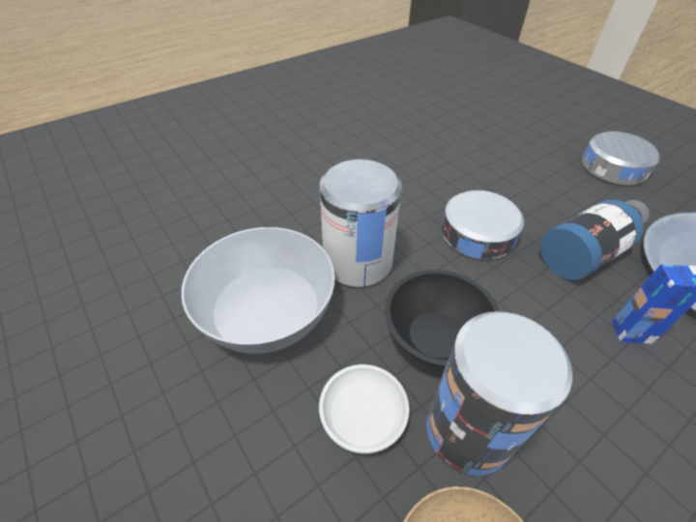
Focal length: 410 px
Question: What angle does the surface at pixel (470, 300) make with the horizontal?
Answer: 60°

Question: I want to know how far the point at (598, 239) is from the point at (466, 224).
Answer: 125 millimetres

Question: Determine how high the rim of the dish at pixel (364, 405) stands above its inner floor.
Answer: 14 millimetres

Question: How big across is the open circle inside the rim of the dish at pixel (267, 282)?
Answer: 132 millimetres

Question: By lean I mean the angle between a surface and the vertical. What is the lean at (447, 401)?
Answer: 0°

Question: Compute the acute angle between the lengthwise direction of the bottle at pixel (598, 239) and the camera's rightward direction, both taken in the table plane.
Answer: 33°

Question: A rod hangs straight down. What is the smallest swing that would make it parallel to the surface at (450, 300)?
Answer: 38°

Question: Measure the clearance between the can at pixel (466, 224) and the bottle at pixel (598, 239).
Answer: 22 millimetres

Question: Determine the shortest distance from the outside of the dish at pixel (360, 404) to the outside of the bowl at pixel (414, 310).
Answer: 22 millimetres

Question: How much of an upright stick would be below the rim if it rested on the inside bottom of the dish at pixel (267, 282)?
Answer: 42 millimetres

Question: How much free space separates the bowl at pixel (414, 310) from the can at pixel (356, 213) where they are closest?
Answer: 31 millimetres

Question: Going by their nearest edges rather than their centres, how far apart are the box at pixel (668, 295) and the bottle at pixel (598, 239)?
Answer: 43 millimetres

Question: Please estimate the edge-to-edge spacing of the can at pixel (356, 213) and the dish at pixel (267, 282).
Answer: 6 millimetres

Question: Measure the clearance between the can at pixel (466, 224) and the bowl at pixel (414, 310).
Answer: 63 millimetres

